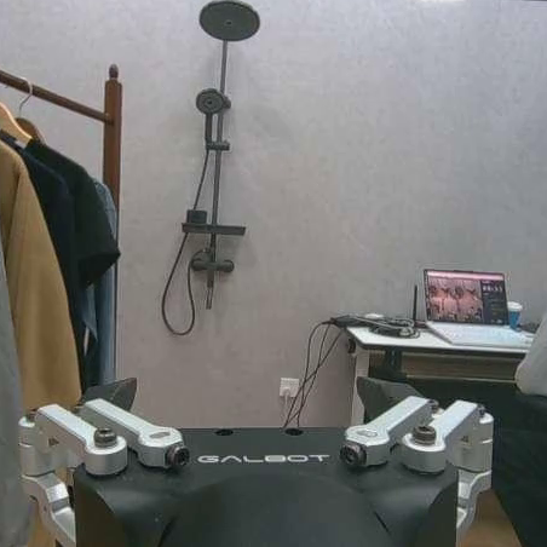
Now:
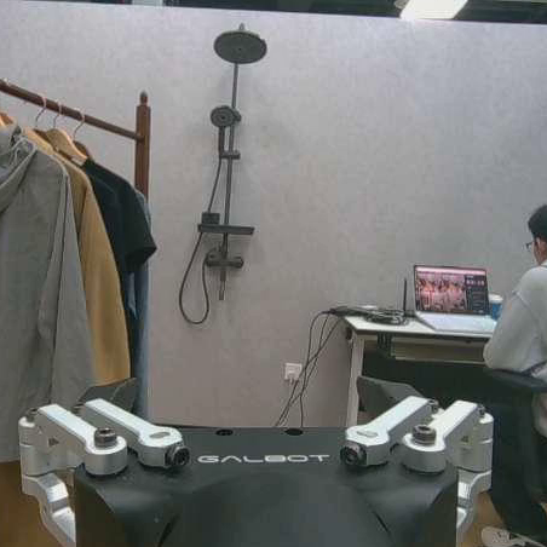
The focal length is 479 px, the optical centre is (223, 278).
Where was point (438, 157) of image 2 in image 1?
[450, 150]
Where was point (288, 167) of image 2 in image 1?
[283, 160]
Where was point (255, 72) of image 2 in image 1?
[247, 52]
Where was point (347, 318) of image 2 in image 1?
[350, 329]
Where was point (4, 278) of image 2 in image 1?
out of view
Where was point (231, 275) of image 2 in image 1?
[220, 280]
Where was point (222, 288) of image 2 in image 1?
[209, 295]
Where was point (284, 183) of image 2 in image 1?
[279, 177]
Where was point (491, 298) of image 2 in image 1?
[510, 306]
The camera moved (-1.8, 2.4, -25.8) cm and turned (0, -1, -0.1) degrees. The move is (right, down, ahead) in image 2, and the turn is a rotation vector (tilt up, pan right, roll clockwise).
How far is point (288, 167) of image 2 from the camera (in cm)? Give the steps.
In image 1: (283, 160)
Lens distortion: small
Corrected for the turn = (283, 160) rotated by (0, 1, 0.1) degrees = (292, 160)
Shift in y = 160 - 167 = -7 px, too small to triangulate
Depth: about 240.3 cm
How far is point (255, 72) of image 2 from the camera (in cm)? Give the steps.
In image 1: (247, 52)
Lens distortion: small
Corrected for the turn = (247, 52) rotated by (0, 1, 0.1) degrees = (256, 52)
Shift in y = 52 - 72 = -20 px
Pixels from centre = 52 - 278 = -226 px
Depth = (focal length * move down - pixels from centre * move ahead) / shift = (479 * 2.4 - (-226) * (-25.8)) / (-20) = (1149.6 - 5830.8) / (-20) = -4681.2 / (-20) = 234.1 cm
